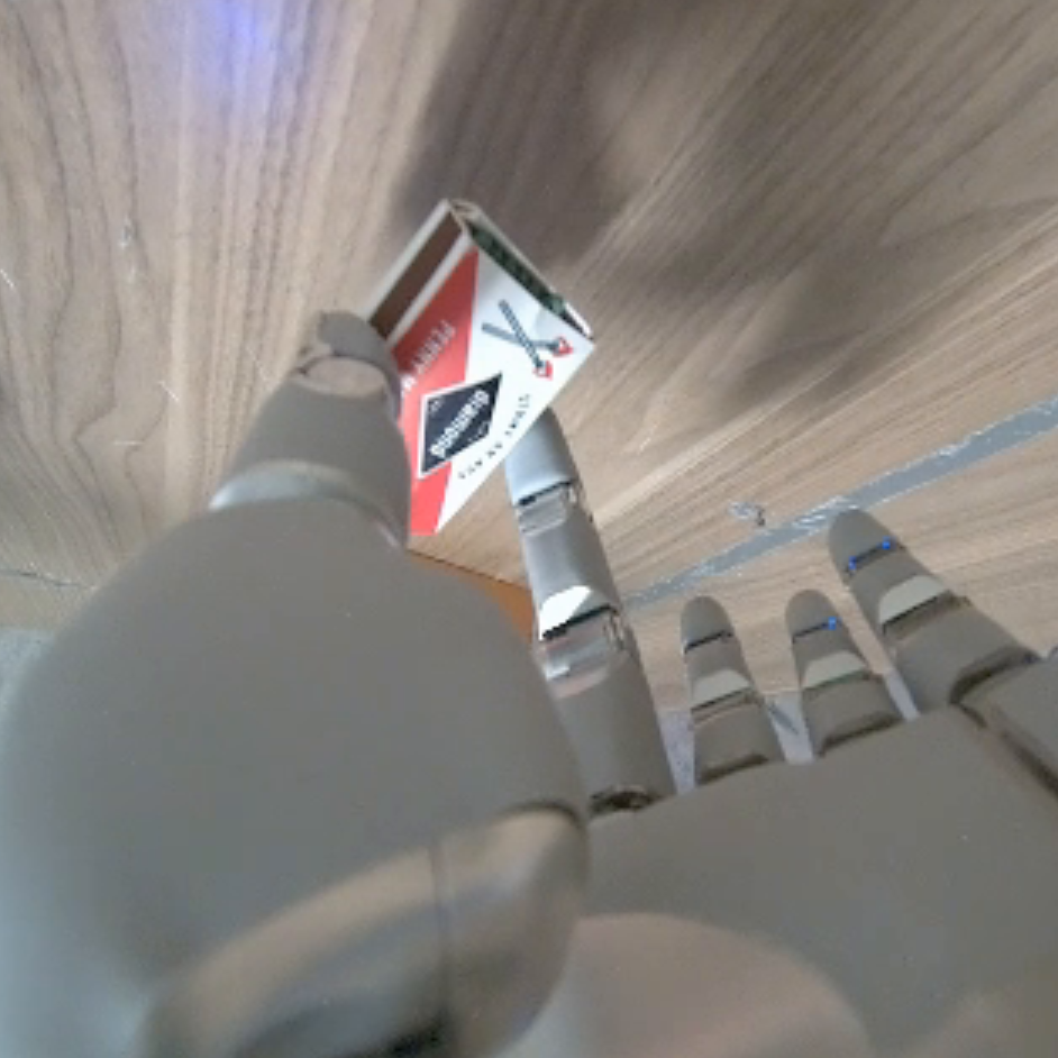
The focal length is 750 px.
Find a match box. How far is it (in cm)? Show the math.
Location: (466, 375)
Edge pixels: (375, 314), (521, 432)
Apparent span = sqrt((521 - 375)**2 + (432 - 314)**2) = 188 px
Actual span ~ 3.2 cm
Distance = focal length * actual span / apparent span = 750 * 3.2 / 188 = 12.8 cm
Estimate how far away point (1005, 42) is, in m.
0.137
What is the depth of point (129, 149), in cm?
17.4
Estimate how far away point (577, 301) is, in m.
0.212
